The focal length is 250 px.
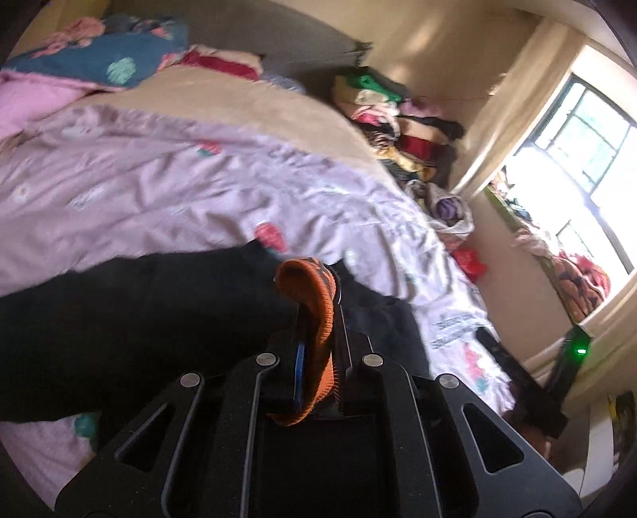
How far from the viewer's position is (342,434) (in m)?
0.200

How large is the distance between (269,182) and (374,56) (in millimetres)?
2091

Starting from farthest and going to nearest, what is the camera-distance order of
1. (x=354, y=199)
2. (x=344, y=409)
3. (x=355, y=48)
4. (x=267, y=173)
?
(x=355, y=48), (x=354, y=199), (x=267, y=173), (x=344, y=409)

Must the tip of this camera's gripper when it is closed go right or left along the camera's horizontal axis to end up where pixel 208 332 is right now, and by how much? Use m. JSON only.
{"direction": "left", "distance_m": 0.103}

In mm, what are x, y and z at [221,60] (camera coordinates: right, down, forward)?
(-575, -1149, 1032)

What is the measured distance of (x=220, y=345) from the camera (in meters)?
0.205

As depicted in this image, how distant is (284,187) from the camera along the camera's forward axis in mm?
469

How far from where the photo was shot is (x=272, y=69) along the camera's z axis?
1375mm

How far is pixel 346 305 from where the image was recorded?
32.5cm

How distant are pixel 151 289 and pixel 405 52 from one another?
257.7 centimetres

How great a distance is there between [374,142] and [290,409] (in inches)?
62.94

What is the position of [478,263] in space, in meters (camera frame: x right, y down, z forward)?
(1.150, 0.065, 1.492)

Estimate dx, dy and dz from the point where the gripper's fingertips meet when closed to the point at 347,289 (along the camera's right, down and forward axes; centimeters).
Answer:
(4.2, 1.5, 21.1)

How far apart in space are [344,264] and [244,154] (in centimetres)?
32.0

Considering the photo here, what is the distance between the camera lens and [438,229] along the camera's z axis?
4.590 ft

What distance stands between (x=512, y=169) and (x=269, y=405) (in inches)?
96.99

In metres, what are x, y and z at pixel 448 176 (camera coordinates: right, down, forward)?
(1.003, -0.596, 1.625)

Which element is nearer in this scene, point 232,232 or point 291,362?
point 291,362

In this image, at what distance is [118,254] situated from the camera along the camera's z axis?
20.9 cm

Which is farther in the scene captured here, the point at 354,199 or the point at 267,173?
the point at 354,199

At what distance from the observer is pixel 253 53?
1.246 m

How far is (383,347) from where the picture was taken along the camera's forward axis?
1.006ft

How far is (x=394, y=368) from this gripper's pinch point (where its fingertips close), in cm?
6.3

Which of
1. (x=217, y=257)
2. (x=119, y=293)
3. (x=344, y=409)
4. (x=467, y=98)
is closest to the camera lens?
(x=344, y=409)

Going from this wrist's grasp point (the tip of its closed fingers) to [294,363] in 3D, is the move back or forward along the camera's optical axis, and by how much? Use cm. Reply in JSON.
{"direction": "back", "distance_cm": 5.1}

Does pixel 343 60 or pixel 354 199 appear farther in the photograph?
pixel 343 60

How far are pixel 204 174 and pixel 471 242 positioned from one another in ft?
6.010
